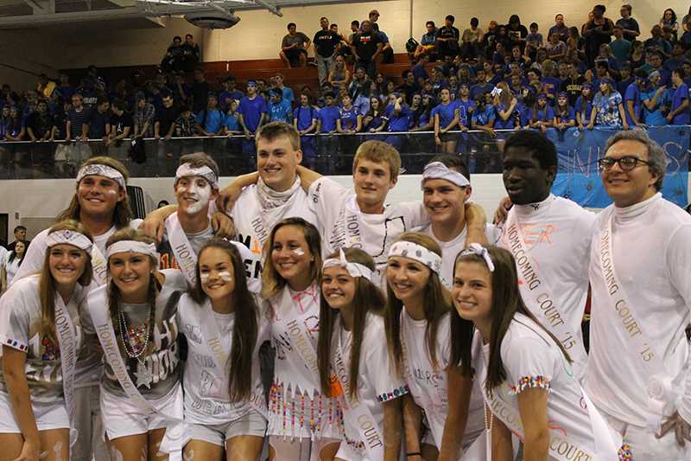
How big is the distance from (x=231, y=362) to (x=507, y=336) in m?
1.76

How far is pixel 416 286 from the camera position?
3896 millimetres

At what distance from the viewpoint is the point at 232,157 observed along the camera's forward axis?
11.2m

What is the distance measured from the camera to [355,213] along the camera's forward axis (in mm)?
4609

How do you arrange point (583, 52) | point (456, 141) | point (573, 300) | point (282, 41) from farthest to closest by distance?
point (282, 41) > point (583, 52) > point (456, 141) > point (573, 300)

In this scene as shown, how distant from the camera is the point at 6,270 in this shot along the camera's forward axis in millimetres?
11125

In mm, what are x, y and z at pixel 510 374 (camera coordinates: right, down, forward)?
(753, 660, 3260)

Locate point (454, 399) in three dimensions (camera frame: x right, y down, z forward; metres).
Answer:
(0.58, 0.89, 3.76)

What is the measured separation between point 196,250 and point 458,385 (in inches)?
78.5

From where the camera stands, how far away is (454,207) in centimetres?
432

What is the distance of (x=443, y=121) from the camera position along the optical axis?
37.8 feet

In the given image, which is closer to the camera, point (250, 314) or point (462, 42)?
point (250, 314)

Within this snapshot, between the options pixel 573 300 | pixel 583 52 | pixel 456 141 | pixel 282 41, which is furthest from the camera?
pixel 282 41

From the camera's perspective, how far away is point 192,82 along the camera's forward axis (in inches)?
691

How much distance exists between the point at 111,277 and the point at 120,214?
67 cm

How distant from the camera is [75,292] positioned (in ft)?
14.6

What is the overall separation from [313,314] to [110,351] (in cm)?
123

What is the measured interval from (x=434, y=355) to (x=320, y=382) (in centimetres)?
76

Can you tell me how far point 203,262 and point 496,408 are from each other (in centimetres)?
189

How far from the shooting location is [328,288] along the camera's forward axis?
409 centimetres

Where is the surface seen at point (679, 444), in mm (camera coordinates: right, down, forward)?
(1547, 993, 3299)

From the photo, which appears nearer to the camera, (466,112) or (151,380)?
(151,380)
